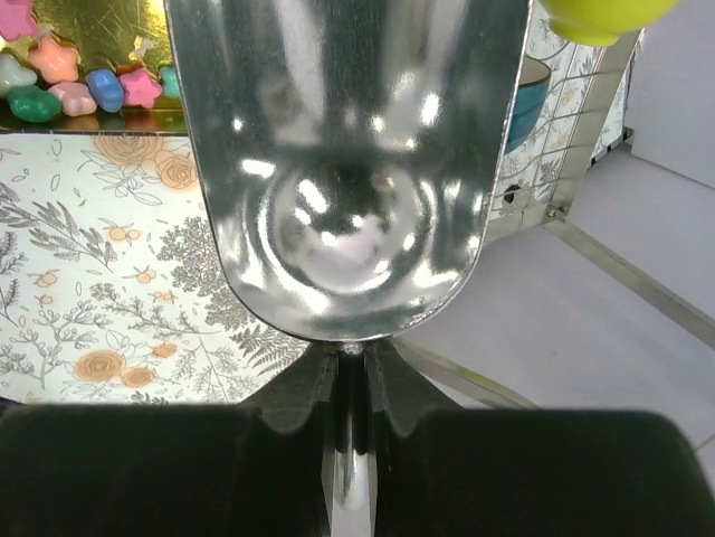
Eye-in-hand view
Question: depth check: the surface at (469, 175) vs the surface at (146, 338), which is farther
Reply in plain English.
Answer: Farther: the surface at (146, 338)

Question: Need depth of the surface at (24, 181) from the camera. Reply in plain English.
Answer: I'd estimate 28.2 cm.

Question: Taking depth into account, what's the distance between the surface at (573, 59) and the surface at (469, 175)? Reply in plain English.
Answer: Around 43.5 cm.

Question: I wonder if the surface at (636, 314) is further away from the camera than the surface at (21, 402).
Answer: Yes

